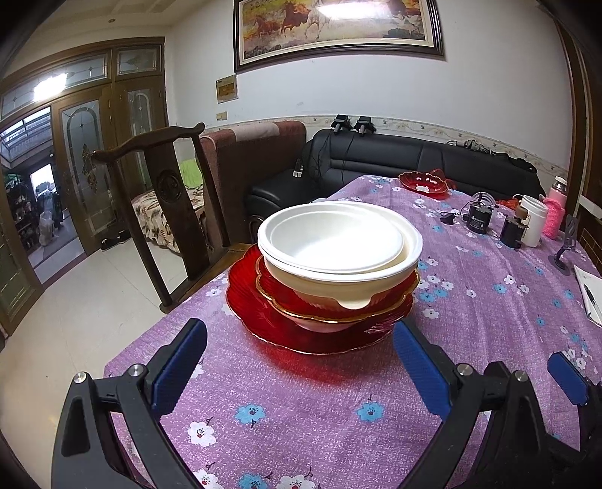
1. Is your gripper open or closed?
Open
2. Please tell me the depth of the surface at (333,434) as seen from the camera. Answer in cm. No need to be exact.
~14 cm
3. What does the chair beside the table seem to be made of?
It seems to be made of dark wood.
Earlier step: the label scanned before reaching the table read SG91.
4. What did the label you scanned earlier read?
It read SG91.
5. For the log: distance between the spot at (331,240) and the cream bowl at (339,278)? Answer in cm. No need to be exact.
~11 cm
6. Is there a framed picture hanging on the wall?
Yes, a framed picture hangs on the wall.
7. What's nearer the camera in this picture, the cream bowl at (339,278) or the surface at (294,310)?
The cream bowl at (339,278)
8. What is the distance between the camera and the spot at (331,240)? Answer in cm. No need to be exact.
~26 cm
